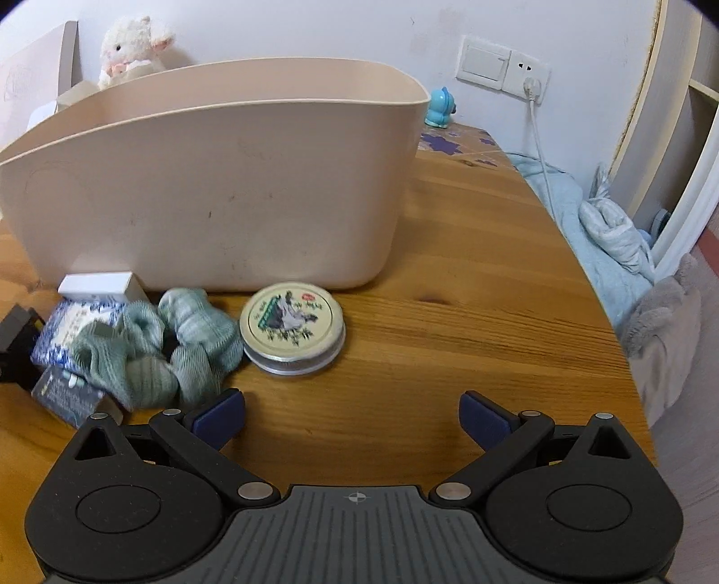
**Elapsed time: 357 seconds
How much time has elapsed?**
The elapsed time is 357 seconds.

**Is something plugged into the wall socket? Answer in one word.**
Yes

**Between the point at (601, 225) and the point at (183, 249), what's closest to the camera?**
The point at (183, 249)

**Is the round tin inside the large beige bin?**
No, the round tin is on the table in front of the bin.

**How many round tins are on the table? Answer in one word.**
One

